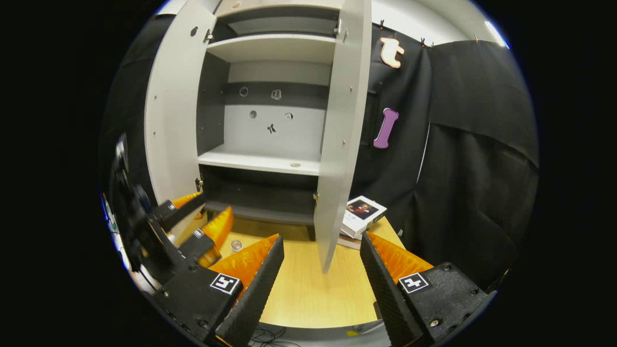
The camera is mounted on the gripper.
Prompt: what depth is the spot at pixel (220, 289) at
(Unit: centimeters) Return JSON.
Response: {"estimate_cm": 5.8}

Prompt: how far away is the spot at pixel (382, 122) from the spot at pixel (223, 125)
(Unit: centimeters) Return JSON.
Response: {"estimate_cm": 88.4}

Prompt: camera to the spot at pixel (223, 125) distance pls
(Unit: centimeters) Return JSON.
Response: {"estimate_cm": 68.8}

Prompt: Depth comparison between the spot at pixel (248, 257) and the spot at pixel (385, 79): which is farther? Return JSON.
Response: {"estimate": "spot at pixel (385, 79)"}

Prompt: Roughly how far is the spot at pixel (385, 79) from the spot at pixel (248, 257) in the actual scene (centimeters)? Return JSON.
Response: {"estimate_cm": 114.9}

